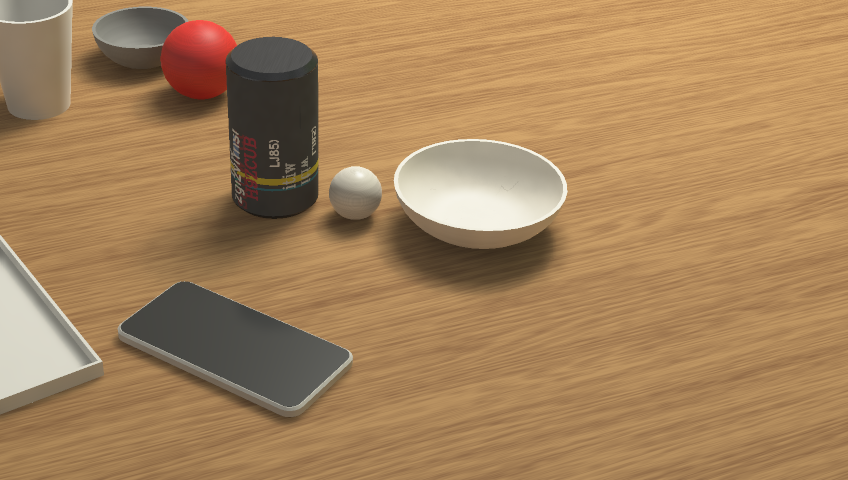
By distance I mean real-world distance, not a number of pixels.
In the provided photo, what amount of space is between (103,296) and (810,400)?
1.560ft

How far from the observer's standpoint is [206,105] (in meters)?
1.168

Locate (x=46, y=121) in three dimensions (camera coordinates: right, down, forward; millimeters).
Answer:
(-312, -98, 1134)

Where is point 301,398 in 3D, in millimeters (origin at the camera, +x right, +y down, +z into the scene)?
(-76, 98, 847)

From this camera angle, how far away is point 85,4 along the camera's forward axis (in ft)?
4.344

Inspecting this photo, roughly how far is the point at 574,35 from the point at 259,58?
429 millimetres

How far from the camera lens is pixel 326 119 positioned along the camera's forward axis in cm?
115.6

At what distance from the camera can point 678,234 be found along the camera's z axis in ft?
3.384

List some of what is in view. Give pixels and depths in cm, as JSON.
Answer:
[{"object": "ball", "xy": [197, 59], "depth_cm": 113.1}, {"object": "can", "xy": [273, 126], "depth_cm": 97.8}]

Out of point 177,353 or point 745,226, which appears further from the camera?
point 745,226

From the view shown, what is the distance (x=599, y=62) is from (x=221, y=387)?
55.8 centimetres

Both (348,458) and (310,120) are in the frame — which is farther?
(310,120)

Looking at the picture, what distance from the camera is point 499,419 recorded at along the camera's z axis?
851 millimetres

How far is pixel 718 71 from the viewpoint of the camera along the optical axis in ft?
4.131

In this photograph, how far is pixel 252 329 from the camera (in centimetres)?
90.2

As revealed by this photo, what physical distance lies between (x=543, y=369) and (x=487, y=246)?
0.121 m

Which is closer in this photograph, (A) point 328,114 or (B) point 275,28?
(A) point 328,114

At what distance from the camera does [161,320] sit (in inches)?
35.69
